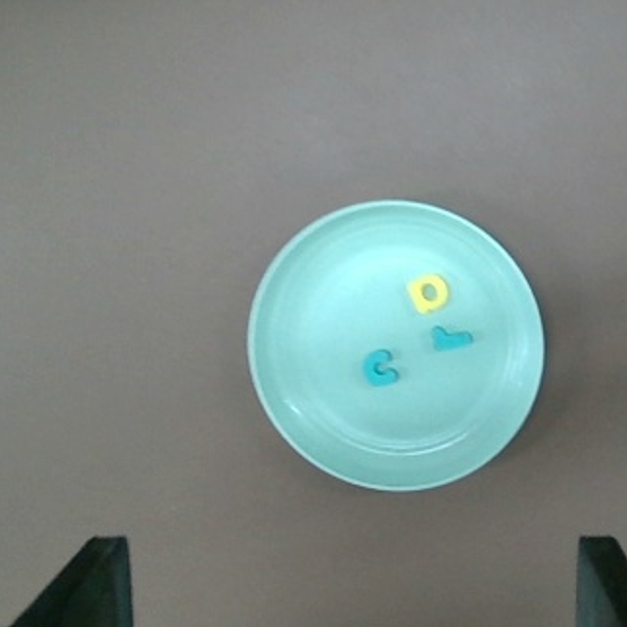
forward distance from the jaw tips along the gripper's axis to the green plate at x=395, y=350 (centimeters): 36.0
